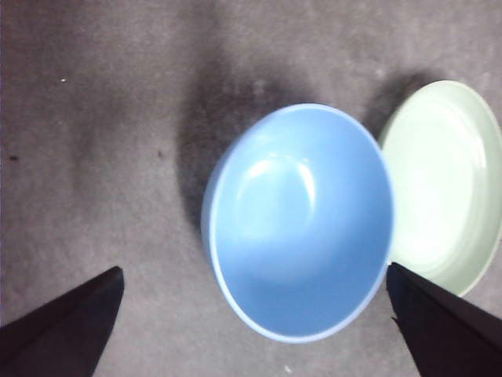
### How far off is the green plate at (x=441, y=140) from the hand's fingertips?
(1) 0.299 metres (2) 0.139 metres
(1) 0.299 metres

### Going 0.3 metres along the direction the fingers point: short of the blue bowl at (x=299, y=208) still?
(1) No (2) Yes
(1) No

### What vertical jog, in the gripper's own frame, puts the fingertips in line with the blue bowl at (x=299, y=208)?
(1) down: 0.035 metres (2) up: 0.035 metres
(1) down: 0.035 metres

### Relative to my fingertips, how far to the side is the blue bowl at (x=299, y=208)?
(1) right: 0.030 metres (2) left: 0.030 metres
(1) right: 0.030 metres

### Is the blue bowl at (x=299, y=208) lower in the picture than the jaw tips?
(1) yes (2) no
(2) no

